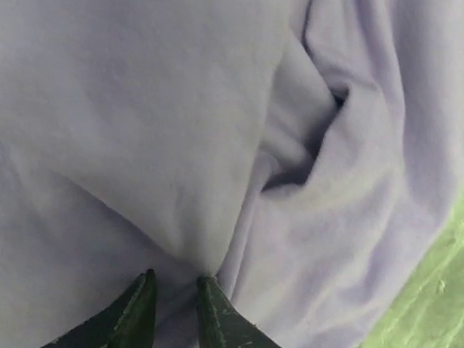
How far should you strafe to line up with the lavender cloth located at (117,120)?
left by 0.7in
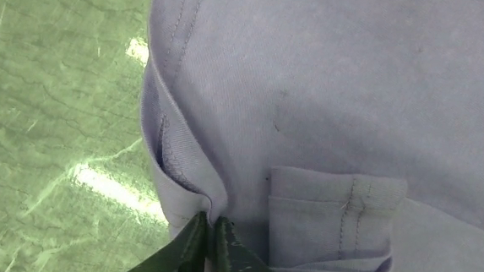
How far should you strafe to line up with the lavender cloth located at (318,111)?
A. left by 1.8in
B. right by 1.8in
B
